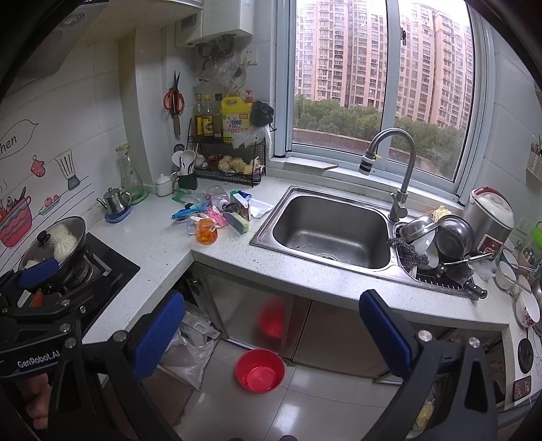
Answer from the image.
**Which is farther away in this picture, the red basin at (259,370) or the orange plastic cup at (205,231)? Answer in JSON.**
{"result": "red basin"}

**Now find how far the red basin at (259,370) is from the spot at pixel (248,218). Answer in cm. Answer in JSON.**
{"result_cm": 81.3}

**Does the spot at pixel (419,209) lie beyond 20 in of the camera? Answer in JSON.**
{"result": true}

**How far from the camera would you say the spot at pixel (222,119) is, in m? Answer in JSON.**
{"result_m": 0.787}

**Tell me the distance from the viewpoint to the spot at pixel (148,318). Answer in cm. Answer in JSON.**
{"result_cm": 7.8}

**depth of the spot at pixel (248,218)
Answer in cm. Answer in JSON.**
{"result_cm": 66.8}

